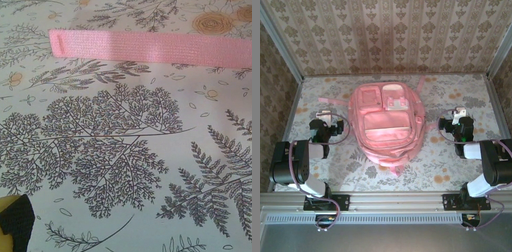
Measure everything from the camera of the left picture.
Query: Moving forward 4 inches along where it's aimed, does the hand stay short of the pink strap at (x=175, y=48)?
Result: yes
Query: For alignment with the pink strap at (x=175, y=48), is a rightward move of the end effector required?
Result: yes
